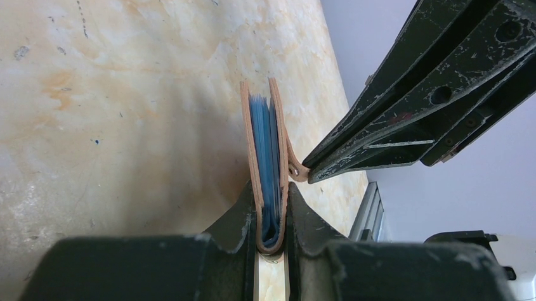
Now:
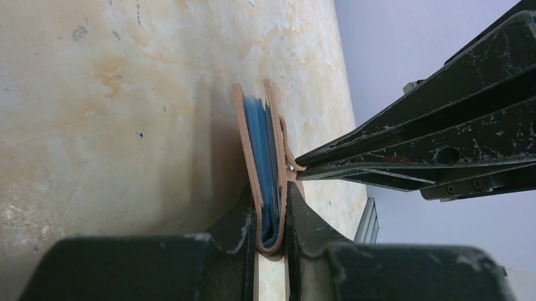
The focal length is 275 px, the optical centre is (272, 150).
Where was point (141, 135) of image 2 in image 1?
[96, 142]
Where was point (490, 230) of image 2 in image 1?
[495, 204]
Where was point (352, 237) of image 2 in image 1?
[351, 223]
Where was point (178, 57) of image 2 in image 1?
[133, 64]
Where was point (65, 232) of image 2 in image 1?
[20, 237]
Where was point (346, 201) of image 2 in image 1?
[341, 187]
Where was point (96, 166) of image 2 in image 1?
[49, 174]
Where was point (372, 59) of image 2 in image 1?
[361, 42]
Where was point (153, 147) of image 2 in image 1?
[111, 152]
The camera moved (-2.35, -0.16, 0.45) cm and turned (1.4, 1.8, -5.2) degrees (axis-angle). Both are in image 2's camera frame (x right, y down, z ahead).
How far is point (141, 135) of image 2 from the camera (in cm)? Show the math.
Match in image 1: (96, 142)
Lens distortion: small
Without the rotation = (96, 142) rotated by (-1.4, -1.8, 5.2) degrees = (85, 132)
Disparity in x = 85 − 141 = -56 px
Pixels from centre = 85 − 272 = -187 px
Depth = (focal length × move right − pixels from centre × move ahead) / disparity = (275 × (-2.35) − (-187) × 0.45) / (-56) = (-646.25 − (-84.15)) / (-56) = -562.1 / (-56) = 10.0 cm
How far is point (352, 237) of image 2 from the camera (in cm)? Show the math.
Match in image 1: (351, 223)
Lens distortion: small
Without the rotation = (351, 223) rotated by (-1.4, -1.8, 5.2) degrees = (335, 236)
Disparity in x = 335 − 352 = -17 px
Pixels from centre = 335 − 272 = 63 px
Depth = (focal length × move right − pixels from centre × move ahead) / disparity = (275 × (-2.35) − 63 × 0.45) / (-17) = (-646.25 − 28.35) / (-17) = -674.6 / (-17) = 39.7 cm
